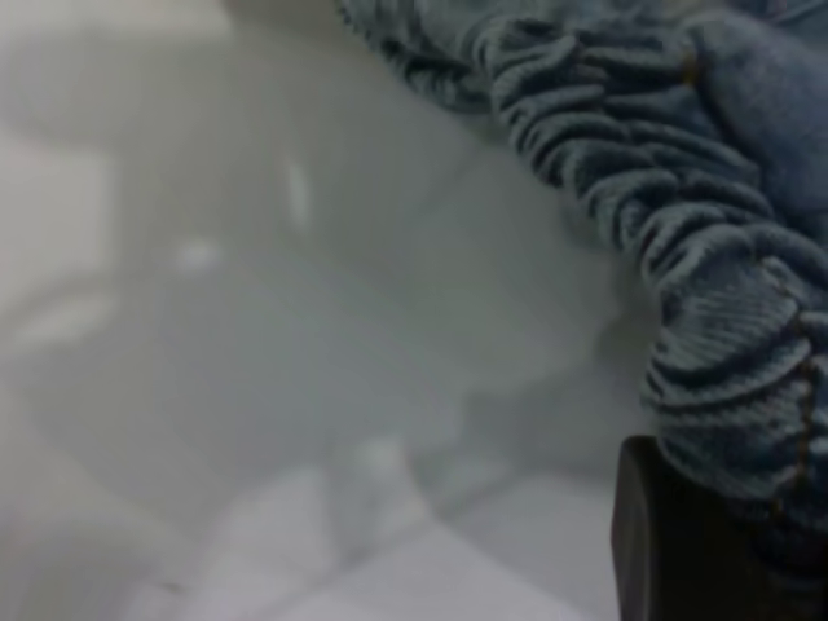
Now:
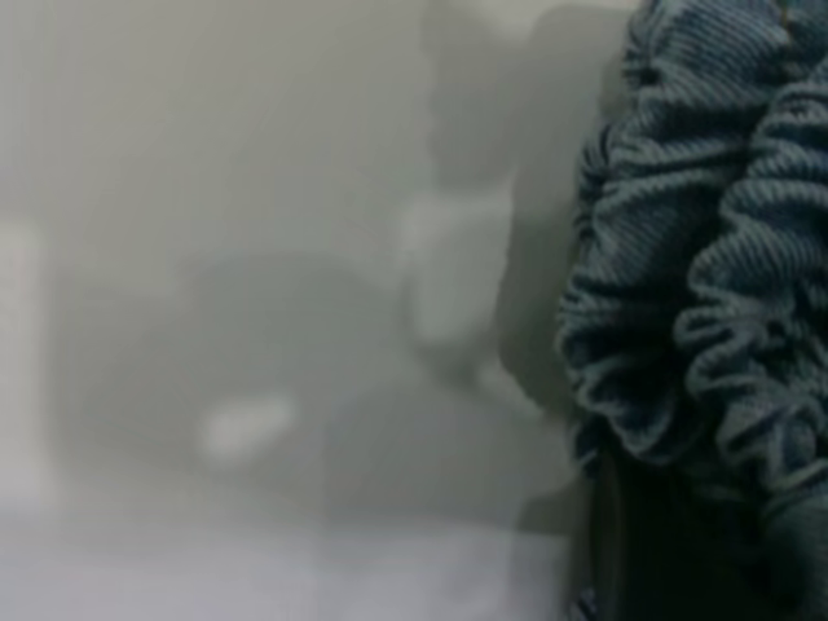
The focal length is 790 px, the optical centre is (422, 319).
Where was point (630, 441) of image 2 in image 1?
moved
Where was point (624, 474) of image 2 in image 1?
on the gripper
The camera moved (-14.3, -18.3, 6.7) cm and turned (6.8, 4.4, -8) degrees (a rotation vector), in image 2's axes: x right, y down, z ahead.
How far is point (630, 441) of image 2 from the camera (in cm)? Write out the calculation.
In image 1: it moved, so can't triangulate
Depth by eye ~ 11.0 cm
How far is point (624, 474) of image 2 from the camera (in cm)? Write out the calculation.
In image 1: it moves with the camera, so can't triangulate
Depth by eye ~ 11.4 cm
